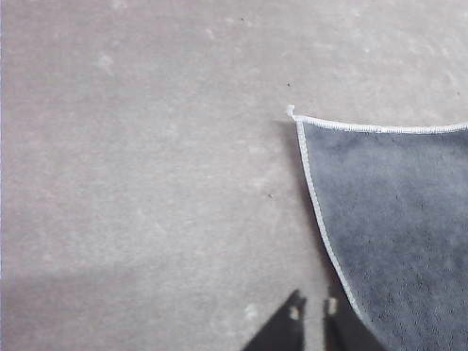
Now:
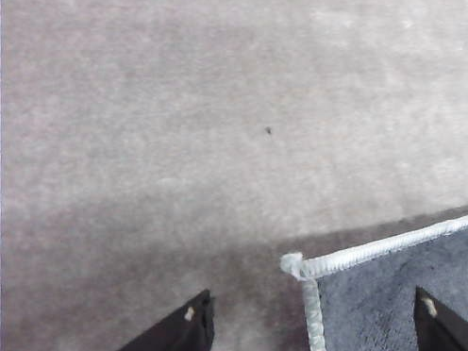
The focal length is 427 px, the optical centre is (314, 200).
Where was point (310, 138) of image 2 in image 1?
[308, 88]
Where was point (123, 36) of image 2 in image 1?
[231, 47]
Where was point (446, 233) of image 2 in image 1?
[377, 131]
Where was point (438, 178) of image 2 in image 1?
[379, 114]
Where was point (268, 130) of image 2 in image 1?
[288, 83]
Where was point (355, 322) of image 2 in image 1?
[324, 153]
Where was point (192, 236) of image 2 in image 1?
[255, 111]
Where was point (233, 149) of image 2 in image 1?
[273, 87]
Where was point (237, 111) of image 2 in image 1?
[275, 75]
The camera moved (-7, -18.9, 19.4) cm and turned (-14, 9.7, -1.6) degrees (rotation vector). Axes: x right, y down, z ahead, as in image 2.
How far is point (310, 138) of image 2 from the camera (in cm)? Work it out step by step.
Match in image 1: (308, 88)
Lens distortion: small
With the camera's turn undone = (308, 88) rotated by (14, -9.7, 1.6) degrees = (235, -38)
Disparity in y = -38 - 138 = -176 px
Pixels from centre = -38 - 200 = -238 px
Depth = (focal length * move down - pixels from centre * move ahead) / disparity = (427 * (-18.9) - (-238) * 19.4) / (-176) = (-8070.3 - (-4617.2)) / (-176) = -3453.1 / (-176) = 19.6 cm
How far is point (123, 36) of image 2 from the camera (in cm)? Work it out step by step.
Match in image 1: (231, 47)
Lens distortion: small
With the camera's turn undone = (231, 47) rotated by (14, -9.7, 1.6) degrees = (142, -102)
Disparity in y = -102 - 36 = -138 px
Pixels from centre = -102 - 200 = -302 px
Depth = (focal length * move down - pixels from centre * move ahead) / disparity = (427 * (-18.9) - (-302) * 19.4) / (-138) = (-8070.3 - (-5858.8)) / (-138) = -2211.5 / (-138) = 16.0 cm
